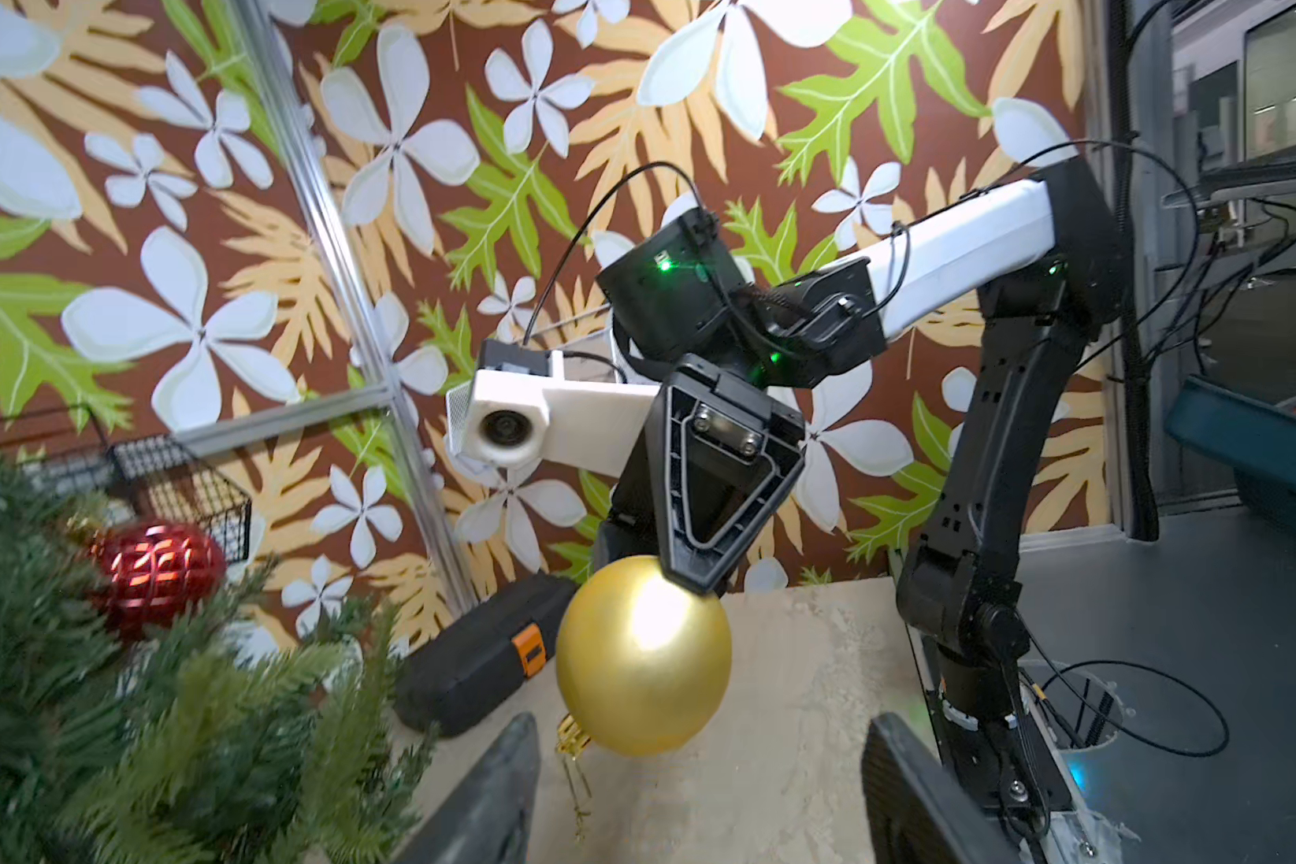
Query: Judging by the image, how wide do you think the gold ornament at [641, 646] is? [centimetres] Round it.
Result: Best guess: 6 centimetres.
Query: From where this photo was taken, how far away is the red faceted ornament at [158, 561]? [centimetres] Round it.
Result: 24 centimetres, roughly.
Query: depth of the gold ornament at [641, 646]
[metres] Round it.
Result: 0.16 metres or so.
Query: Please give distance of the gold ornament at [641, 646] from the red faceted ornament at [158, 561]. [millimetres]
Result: My estimate is 245 millimetres.
